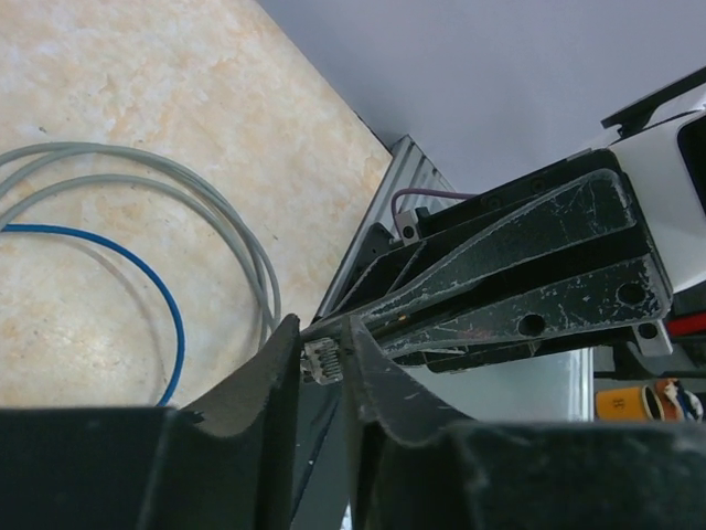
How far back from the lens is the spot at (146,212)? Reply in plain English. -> Depth: 41.7 cm.
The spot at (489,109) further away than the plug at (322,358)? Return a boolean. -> True
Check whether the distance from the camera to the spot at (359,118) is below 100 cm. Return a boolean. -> True
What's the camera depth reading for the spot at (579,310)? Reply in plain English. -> Close to 16.9 cm.
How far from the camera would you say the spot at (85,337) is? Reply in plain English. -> Looks like 34.7 cm.
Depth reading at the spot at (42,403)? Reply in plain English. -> Close to 31.5 cm.
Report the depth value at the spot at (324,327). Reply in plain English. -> It's about 16.0 cm away.
